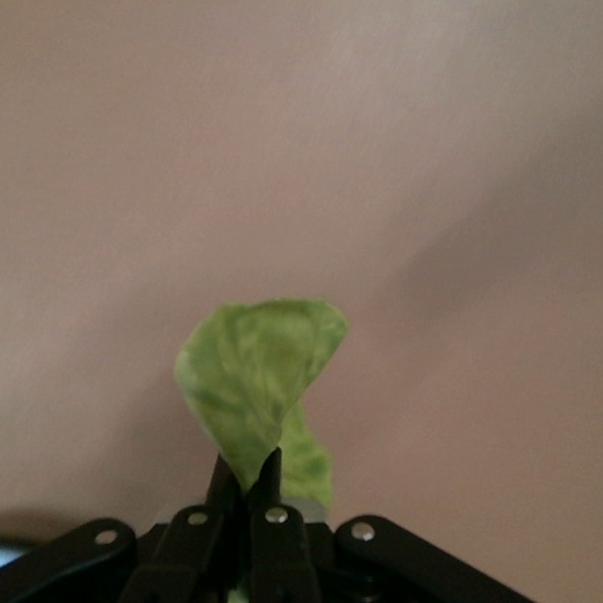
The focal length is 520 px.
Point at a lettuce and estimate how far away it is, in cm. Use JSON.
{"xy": [256, 388], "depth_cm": 16.5}
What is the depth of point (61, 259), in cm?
28.0
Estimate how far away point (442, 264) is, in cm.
28.0
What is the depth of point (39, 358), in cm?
28.8
